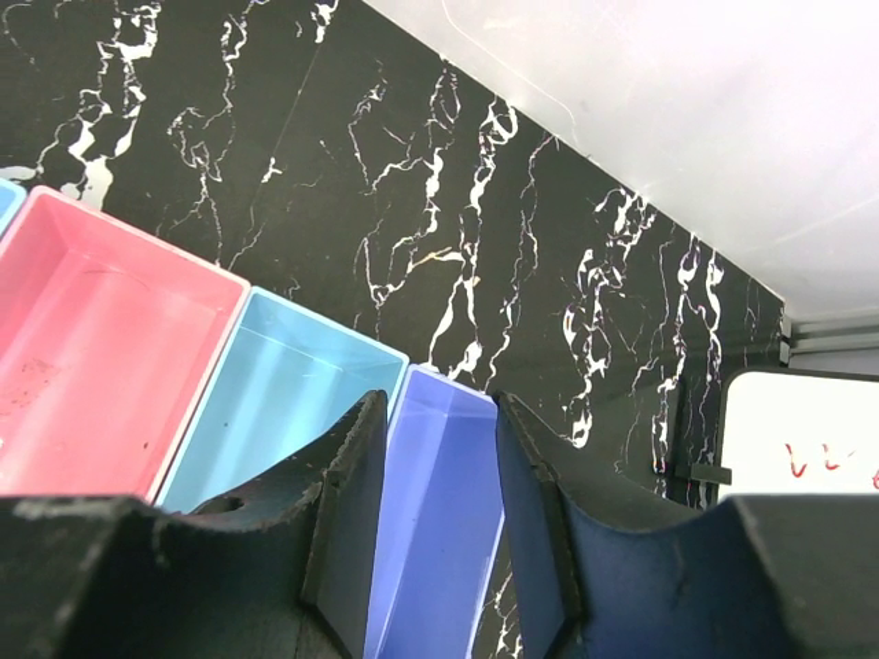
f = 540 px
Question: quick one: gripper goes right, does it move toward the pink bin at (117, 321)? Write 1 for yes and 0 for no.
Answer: 0

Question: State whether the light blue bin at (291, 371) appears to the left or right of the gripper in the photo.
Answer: Left.

